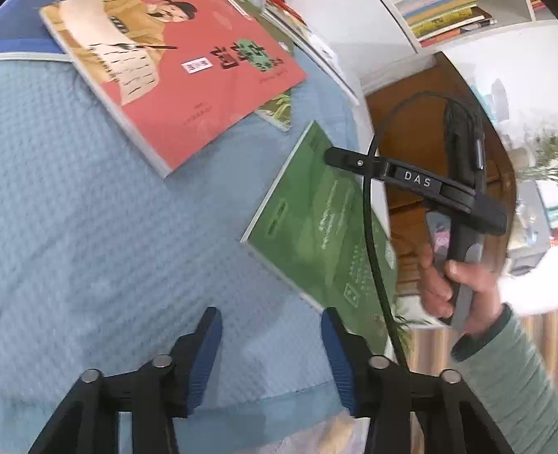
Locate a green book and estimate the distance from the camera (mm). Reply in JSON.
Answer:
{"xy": [313, 229], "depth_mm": 208}

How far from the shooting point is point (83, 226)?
0.10 m

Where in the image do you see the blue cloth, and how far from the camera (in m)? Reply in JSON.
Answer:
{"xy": [67, 220], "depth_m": 0.090}

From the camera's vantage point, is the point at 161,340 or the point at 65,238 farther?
the point at 161,340

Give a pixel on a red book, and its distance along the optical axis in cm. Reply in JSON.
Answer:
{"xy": [174, 64], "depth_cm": 14.0}

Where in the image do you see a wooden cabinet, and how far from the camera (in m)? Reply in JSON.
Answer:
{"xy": [416, 110], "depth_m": 0.448}

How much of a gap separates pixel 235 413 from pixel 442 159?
0.47 metres

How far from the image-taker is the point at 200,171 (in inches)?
5.87

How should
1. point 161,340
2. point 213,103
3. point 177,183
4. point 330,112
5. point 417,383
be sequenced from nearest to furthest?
point 417,383
point 161,340
point 177,183
point 213,103
point 330,112

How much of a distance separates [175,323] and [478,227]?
0.23m

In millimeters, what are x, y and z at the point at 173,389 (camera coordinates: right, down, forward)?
(-33, 50, 62)

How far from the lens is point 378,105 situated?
53.7 centimetres

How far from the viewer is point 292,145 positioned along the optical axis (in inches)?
8.69

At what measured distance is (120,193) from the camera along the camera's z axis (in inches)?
4.43

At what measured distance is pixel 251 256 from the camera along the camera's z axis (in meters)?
0.16

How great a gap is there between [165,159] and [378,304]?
0.26 metres

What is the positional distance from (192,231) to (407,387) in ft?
0.42

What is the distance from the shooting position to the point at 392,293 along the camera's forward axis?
302 millimetres

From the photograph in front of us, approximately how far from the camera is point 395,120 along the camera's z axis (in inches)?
19.09

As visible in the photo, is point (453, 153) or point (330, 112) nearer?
point (453, 153)

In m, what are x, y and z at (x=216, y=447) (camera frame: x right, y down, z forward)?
(-0.038, 0.134, 0.108)
